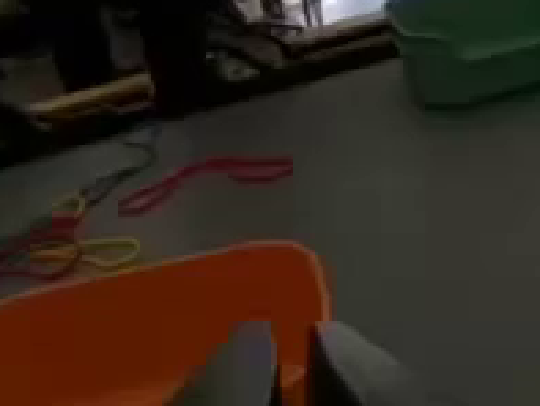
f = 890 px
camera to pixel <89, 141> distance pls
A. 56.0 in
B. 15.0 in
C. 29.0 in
C
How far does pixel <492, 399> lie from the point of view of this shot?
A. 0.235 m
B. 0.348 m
B
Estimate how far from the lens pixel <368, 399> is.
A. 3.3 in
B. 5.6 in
A
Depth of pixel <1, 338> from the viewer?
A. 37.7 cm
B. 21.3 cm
A
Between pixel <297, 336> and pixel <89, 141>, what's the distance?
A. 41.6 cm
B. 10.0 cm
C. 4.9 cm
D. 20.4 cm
A
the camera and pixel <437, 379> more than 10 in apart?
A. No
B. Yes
B
